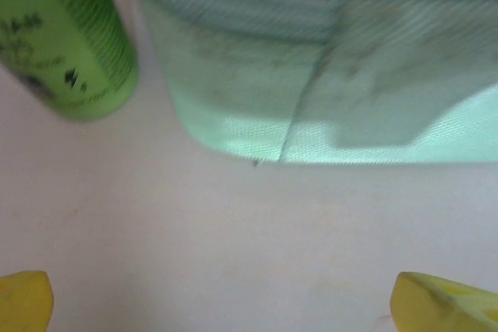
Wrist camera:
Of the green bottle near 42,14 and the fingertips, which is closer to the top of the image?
The green bottle near 42,14 is nearer the top of the image than the fingertips.
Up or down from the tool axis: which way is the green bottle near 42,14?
Move up.
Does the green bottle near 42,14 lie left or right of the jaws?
From what I can see, left.
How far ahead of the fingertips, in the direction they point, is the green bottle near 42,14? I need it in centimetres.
About 4.0 centimetres, forward only.
